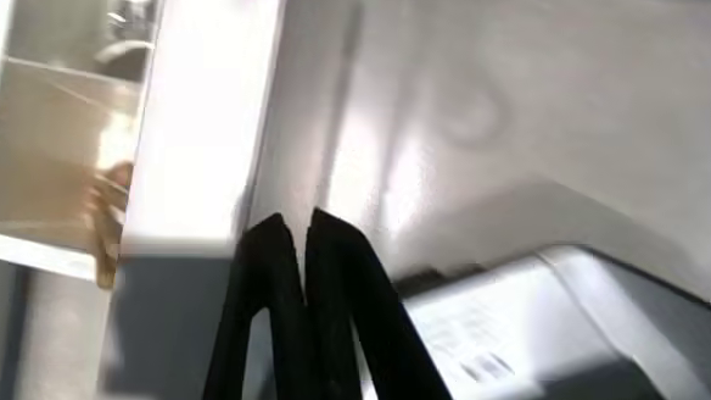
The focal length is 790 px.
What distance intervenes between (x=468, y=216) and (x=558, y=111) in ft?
0.49

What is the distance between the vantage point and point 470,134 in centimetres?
92.7

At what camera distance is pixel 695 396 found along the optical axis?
2.078ft

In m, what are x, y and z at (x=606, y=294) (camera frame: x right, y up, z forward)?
(0.197, -0.077, 0.661)

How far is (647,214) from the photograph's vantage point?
2.998 feet

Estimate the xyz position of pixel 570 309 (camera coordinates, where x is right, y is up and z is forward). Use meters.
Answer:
(0.169, -0.089, 0.658)

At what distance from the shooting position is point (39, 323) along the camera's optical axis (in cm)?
86.9

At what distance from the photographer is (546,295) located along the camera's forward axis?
668 millimetres

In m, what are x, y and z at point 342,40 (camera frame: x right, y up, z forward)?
(-0.021, 0.180, 0.932)

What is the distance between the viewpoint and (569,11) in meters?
0.93

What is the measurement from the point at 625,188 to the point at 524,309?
313mm

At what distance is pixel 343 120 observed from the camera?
3.055 feet

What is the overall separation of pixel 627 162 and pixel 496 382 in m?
0.38

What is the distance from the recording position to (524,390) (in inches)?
25.14

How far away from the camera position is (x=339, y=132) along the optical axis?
36.66 inches
